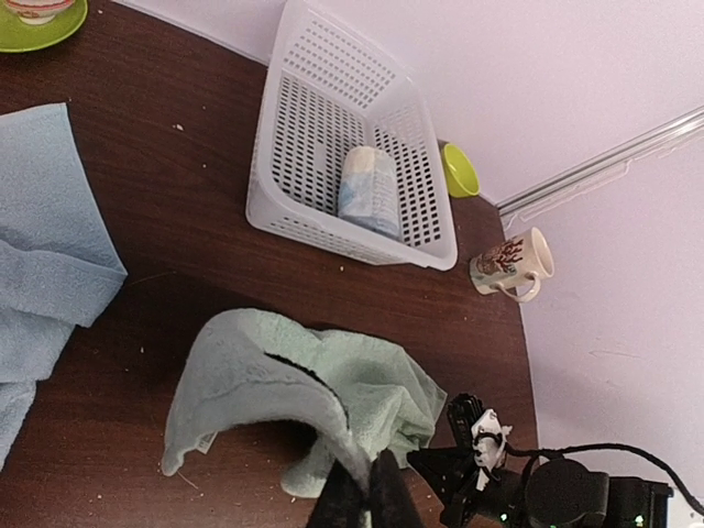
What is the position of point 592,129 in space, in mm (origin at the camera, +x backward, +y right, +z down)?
(-650, 498, -314)

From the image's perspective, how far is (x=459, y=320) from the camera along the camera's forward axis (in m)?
0.590

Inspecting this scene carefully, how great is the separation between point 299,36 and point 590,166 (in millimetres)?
709

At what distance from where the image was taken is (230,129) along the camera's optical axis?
395mm

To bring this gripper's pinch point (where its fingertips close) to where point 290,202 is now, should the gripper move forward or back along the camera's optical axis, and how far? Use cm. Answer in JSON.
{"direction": "forward", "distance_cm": 19.0}

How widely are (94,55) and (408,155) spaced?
1.431ft

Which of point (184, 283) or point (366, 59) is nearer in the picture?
point (184, 283)

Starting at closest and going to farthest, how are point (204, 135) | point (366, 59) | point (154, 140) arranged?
point (154, 140)
point (204, 135)
point (366, 59)

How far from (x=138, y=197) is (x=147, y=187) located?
0.015m

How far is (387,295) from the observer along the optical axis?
48.9 centimetres

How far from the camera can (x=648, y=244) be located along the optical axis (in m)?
0.636

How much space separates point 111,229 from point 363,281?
299 mm

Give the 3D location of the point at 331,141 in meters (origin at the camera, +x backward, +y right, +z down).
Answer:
(-0.505, -0.043, -0.191)

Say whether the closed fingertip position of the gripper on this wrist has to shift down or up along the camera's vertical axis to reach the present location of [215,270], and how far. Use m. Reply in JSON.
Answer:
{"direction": "up", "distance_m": 0.058}

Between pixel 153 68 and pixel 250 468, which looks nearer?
pixel 250 468

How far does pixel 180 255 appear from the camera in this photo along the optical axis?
1.028 feet

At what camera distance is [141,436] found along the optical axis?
0.238m

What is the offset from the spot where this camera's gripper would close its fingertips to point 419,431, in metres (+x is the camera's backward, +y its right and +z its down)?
(-0.313, 0.067, 0.132)

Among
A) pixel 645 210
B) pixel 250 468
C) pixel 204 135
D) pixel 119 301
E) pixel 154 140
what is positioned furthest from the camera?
pixel 645 210

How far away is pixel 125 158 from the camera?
0.972ft

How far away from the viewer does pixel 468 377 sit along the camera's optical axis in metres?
0.558

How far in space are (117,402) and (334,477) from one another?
0.818 feet

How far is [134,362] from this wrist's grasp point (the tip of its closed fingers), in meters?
0.247

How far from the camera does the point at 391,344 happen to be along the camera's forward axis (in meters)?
0.434

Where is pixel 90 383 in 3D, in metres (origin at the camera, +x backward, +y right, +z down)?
(-0.224, -0.209, 0.084)

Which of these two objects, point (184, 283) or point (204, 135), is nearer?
point (184, 283)

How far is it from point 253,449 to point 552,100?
73.3 centimetres
